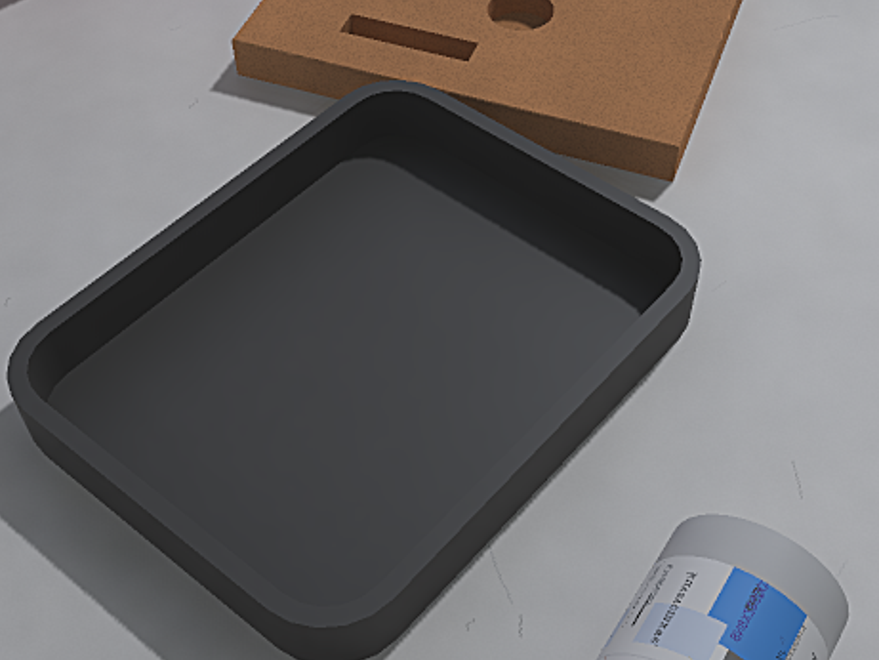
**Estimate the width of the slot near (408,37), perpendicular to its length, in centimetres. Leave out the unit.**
1.2

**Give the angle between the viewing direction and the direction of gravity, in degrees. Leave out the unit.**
40

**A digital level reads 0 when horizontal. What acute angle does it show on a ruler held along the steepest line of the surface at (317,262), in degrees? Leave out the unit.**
0

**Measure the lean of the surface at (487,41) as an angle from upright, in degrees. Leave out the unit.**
89

